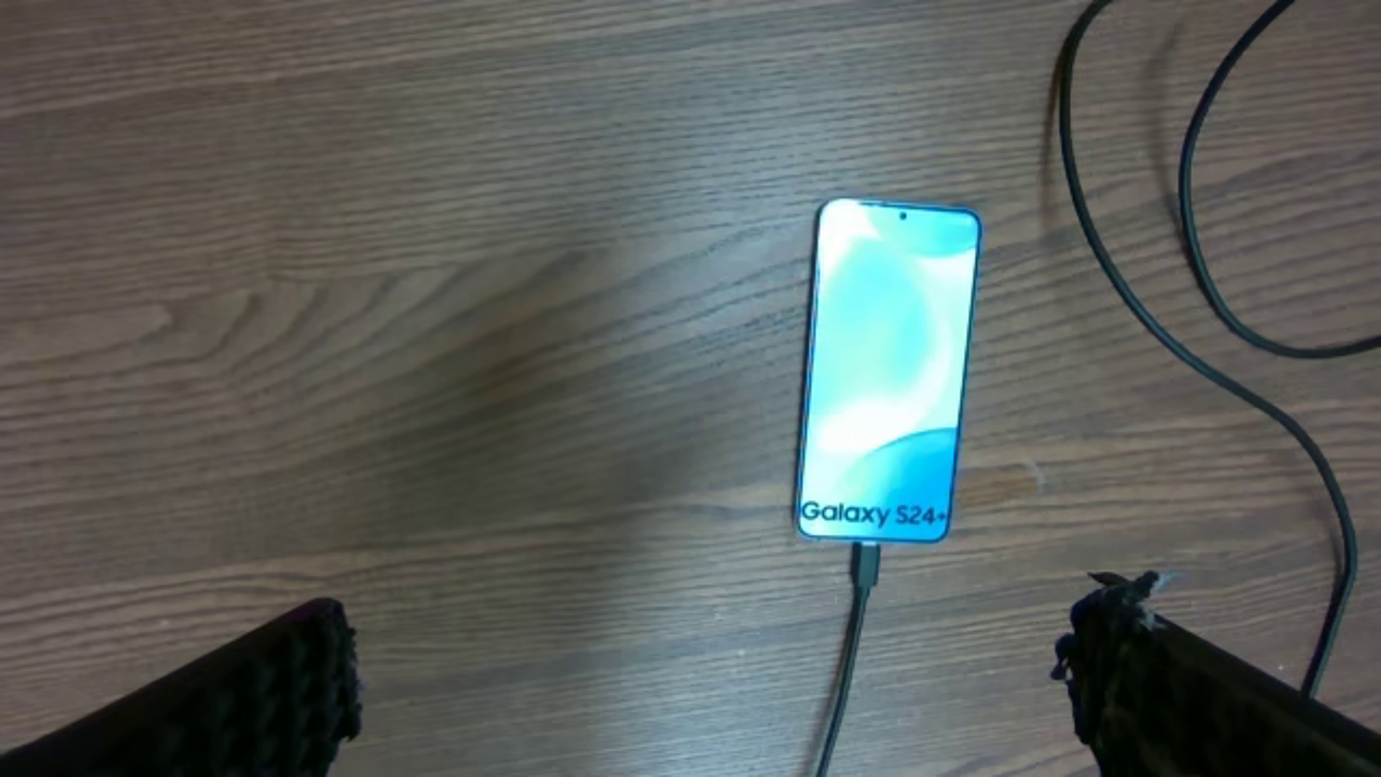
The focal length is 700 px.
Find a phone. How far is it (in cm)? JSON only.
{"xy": [894, 294], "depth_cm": 32.1}
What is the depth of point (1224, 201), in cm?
33.4
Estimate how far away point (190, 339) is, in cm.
31.2
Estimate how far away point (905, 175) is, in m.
0.323
